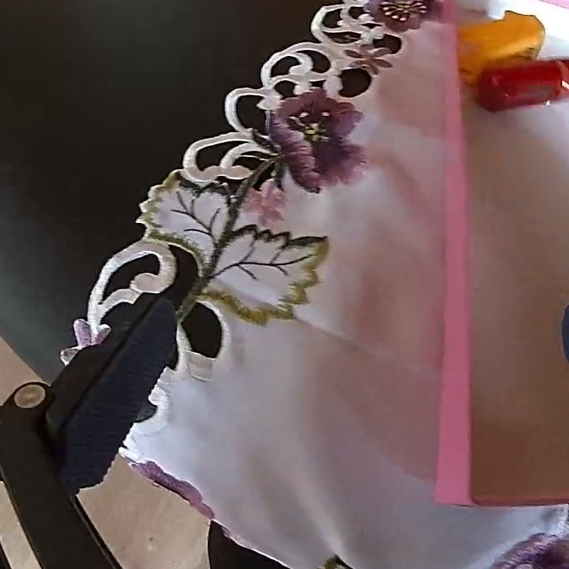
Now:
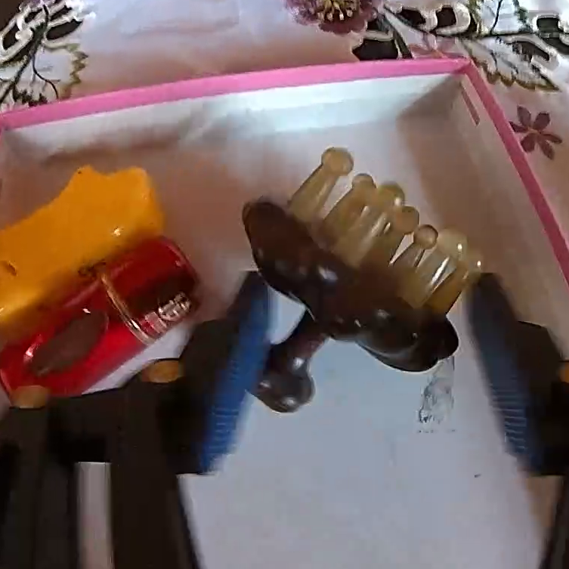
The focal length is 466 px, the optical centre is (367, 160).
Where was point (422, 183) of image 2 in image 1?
out of view
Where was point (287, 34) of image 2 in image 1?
out of view
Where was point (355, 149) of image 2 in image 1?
out of view
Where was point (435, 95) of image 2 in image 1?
out of view
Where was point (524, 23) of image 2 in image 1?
out of view
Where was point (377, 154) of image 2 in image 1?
out of view
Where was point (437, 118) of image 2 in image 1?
out of view
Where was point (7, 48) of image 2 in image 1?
out of view
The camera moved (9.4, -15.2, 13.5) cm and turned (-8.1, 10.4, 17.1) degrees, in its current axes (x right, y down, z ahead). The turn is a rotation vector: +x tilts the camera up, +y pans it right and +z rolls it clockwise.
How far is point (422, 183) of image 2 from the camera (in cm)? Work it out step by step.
Match in image 1: out of view, so can't triangulate
Estimated depth ≈ 16.8 cm
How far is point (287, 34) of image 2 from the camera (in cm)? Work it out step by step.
Match in image 1: out of view, so can't triangulate
Estimated depth ≈ 20.4 cm
